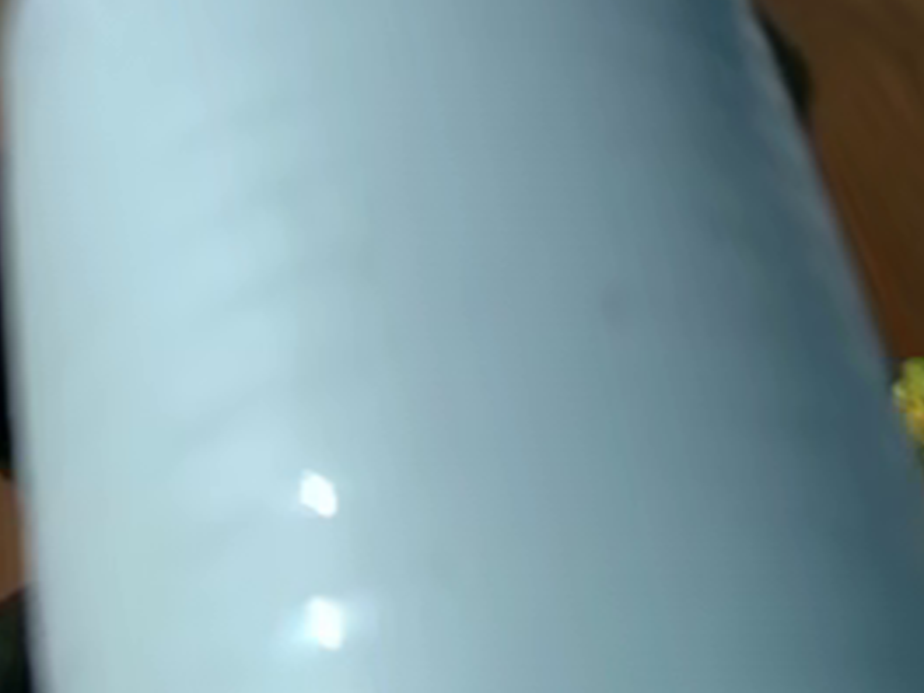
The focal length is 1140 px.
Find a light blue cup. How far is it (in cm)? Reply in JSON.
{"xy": [509, 610], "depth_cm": 6.1}
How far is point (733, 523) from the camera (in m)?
0.07
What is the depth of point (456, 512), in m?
0.06
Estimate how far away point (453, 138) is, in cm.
7.4
